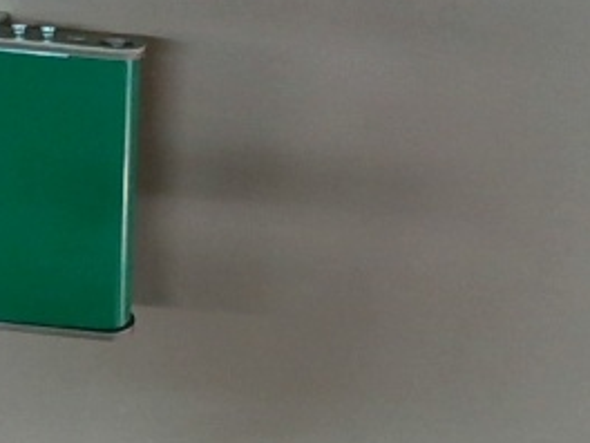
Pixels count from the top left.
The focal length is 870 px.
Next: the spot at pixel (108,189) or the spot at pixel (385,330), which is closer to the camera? spot at pixel (108,189)
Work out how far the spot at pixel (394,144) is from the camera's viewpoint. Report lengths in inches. 19
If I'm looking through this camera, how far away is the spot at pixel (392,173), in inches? 20
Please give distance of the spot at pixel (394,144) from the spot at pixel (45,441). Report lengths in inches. 12
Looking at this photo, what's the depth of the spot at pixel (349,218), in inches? 20
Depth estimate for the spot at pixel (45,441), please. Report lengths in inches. 23
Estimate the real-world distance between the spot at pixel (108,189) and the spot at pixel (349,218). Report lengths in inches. 6
